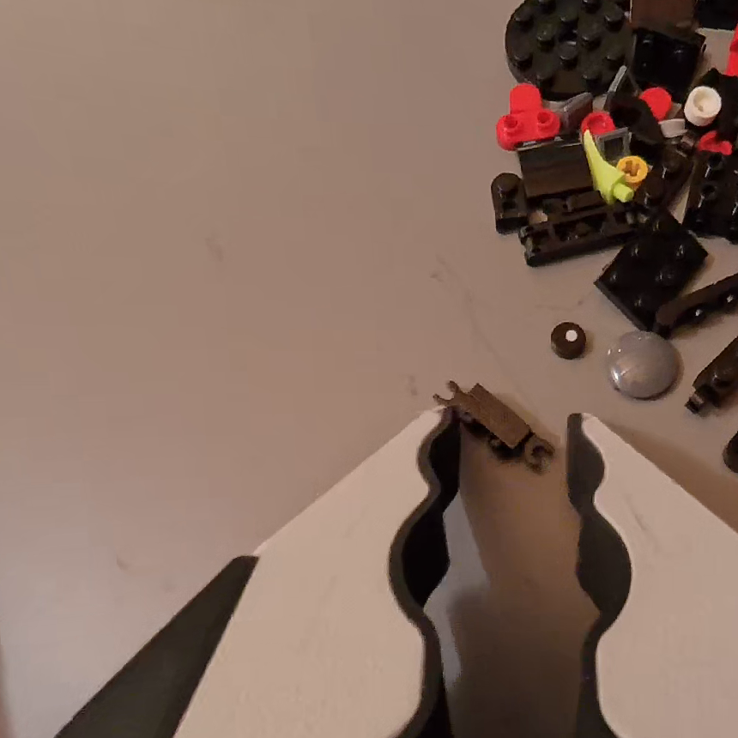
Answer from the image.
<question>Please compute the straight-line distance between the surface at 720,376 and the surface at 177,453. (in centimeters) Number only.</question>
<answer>12.2</answer>
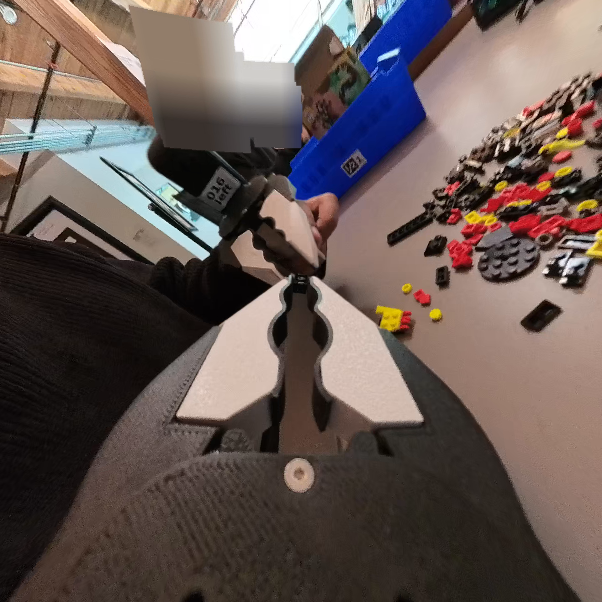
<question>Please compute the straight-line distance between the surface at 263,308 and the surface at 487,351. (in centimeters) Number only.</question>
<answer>13.0</answer>
